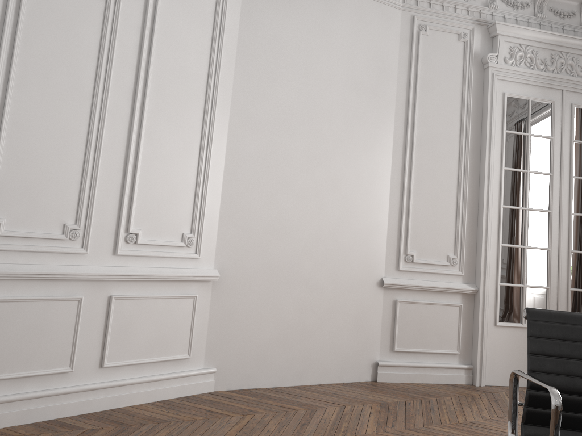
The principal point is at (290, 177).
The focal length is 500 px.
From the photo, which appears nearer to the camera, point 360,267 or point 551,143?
point 360,267

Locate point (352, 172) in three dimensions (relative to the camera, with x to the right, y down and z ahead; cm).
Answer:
(50, -4, 405)

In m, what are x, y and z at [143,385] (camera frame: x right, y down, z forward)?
(-0.90, 1.27, 3.06)

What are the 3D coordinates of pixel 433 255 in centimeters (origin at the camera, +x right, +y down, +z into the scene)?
(121, 66, 424)

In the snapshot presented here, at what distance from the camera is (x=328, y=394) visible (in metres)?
3.55

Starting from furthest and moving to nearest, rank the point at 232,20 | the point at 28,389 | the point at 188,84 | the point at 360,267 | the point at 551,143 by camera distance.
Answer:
the point at 551,143 > the point at 360,267 > the point at 232,20 > the point at 188,84 > the point at 28,389

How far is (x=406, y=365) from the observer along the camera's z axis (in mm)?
4044

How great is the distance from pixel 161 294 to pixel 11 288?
867 mm

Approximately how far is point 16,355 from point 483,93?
158 inches

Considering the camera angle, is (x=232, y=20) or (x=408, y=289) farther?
(x=408, y=289)

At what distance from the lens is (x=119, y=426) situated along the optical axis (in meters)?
2.68

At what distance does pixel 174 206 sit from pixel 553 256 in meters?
3.31

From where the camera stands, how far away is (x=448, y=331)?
4186 millimetres

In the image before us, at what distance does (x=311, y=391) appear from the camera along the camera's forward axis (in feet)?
11.8

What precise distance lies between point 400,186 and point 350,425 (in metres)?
1.96

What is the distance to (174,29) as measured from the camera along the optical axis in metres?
3.30

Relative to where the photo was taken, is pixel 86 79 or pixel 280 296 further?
pixel 280 296

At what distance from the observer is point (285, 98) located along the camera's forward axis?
12.5 ft

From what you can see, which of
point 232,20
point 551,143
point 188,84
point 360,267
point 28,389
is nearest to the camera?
point 28,389

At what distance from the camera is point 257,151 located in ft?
12.0

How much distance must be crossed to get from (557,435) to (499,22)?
157 inches

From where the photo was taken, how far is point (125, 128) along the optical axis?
3048 millimetres

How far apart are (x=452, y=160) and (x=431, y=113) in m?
0.45
